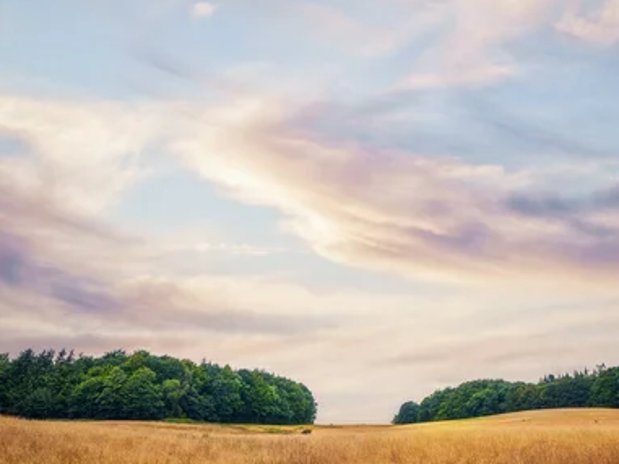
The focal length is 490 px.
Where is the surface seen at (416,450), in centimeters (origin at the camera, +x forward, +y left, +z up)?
(1811, -412, -822)

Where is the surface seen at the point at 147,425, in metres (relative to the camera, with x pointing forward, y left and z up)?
(50.46, 15.43, -19.01)

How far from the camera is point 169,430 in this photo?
137 ft

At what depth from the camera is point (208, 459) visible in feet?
58.4

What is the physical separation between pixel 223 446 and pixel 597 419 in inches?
1438

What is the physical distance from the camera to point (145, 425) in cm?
5025

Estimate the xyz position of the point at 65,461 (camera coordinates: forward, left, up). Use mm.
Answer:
(15805, 7155, -6908)

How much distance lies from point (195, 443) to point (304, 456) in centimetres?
940

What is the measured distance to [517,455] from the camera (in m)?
15.0

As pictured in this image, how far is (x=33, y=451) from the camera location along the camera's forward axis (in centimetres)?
1700

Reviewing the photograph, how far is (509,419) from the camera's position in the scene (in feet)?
180

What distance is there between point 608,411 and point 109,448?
183 feet

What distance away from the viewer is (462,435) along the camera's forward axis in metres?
24.9

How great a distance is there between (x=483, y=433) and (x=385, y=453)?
417 inches

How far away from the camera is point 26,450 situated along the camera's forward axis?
56.2 feet

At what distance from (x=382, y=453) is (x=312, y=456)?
2.58 meters

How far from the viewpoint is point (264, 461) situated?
1673 centimetres
